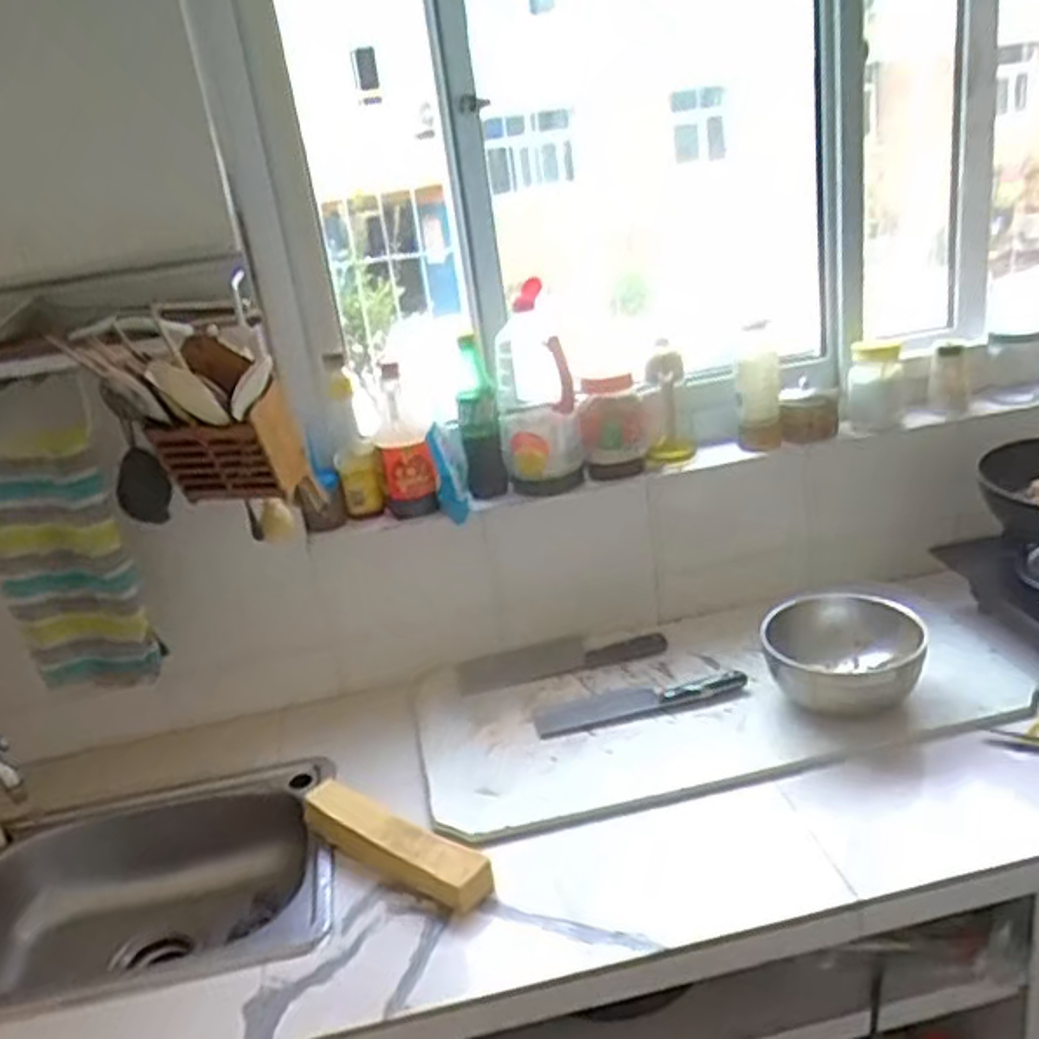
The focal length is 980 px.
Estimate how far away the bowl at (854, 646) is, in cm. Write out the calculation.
Edge pixels: (761, 651), (928, 651)
Actual span: about 21.4 cm
Span in the image = 928 - 761 = 167 px
Depth = focal length * actual span / span in the image = 980 * 21.4 / 167 = 125.6 cm
